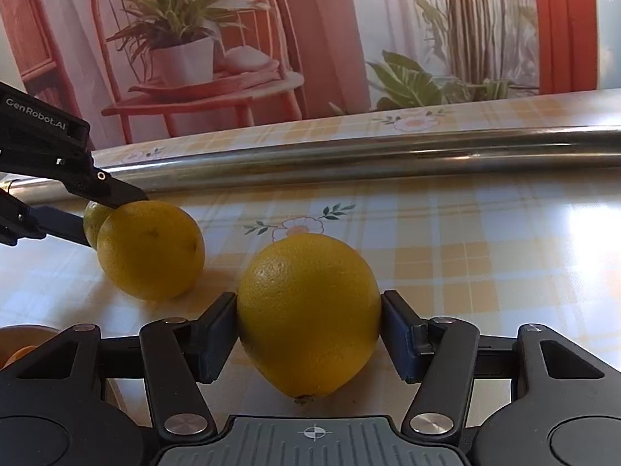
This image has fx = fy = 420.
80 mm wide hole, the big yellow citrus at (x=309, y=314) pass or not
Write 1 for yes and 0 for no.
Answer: 1
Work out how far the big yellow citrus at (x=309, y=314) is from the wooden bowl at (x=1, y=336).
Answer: 180 mm
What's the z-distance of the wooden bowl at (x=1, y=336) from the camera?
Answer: 172 mm
